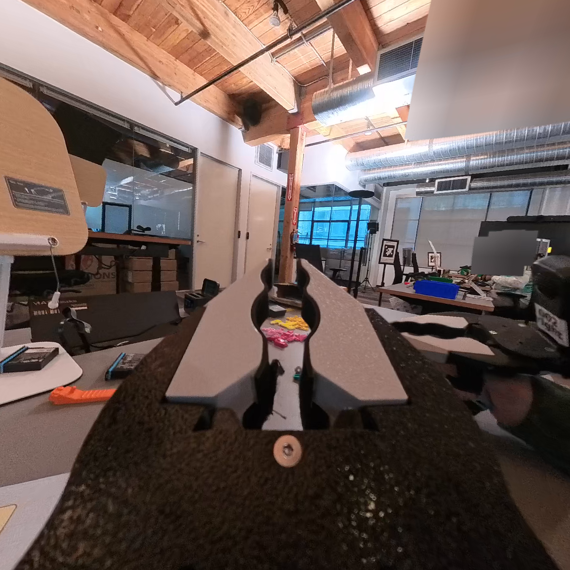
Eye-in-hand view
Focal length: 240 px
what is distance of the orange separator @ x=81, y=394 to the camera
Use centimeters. It's roughly 26.2 centimeters from the lens.
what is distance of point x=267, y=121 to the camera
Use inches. About 168.0 inches from the camera.
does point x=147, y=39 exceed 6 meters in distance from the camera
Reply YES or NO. NO
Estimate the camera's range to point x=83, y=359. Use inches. 13.7 inches or so.
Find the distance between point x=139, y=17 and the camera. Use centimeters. Maybe 283.8 centimeters.
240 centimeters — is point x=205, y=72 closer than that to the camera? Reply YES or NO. NO
